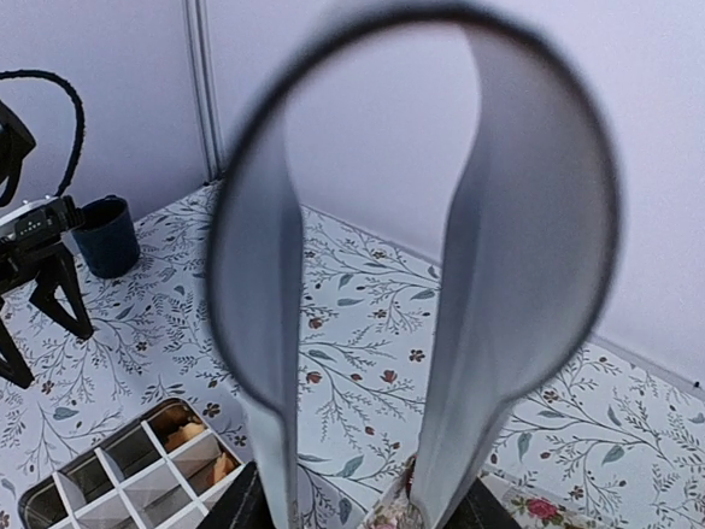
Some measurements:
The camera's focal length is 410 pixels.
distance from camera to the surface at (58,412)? 13.2 in
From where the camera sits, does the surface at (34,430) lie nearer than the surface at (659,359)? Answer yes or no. yes
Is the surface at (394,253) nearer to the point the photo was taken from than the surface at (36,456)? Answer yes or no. no
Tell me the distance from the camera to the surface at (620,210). 14.3 in
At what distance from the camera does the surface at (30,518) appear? 8.0 in
